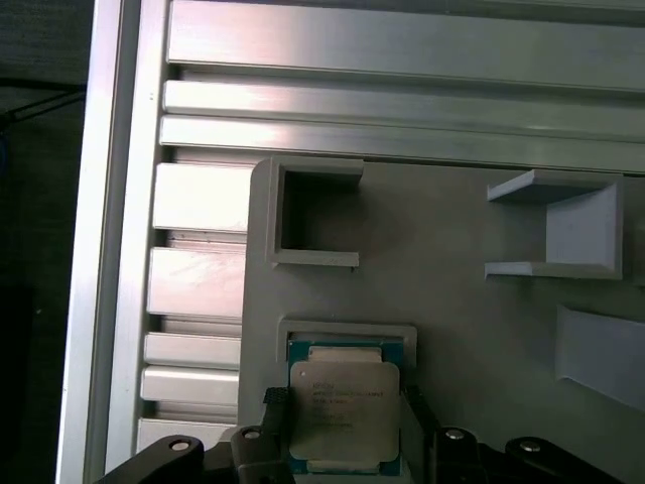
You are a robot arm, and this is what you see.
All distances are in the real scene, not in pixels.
1. How much distance lies between the point at (49,92) and the point at (44,123), point to point? Tell me briefly.
~13.8 centimetres
2. Compute the depth difference, the point at (44,123) minus the point at (248,232). Tell me briefly.
About 87.3 centimetres further away.
3. Work out whether the point at (494,257) or the point at (49,92) is the more distant one. Answer in a sentence.
That's the point at (49,92).
